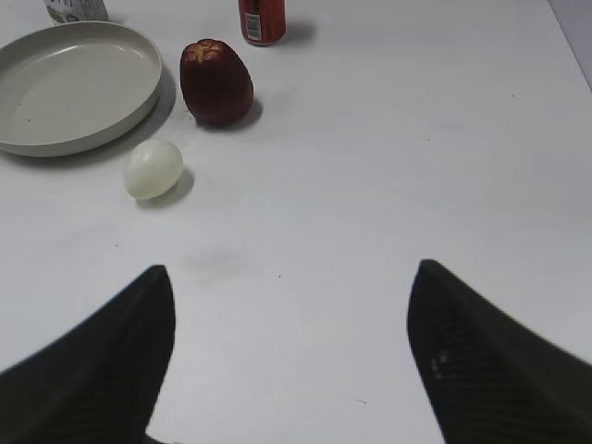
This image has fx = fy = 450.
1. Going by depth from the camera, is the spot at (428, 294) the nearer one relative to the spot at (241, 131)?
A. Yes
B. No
A.
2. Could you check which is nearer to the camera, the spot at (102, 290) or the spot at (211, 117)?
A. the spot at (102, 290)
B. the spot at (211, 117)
A.
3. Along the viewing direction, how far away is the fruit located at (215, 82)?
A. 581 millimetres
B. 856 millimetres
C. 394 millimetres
C.
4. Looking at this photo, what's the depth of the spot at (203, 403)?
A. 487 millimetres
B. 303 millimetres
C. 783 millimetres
B.
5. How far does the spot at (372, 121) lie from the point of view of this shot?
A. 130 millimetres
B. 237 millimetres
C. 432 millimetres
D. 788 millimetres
C.
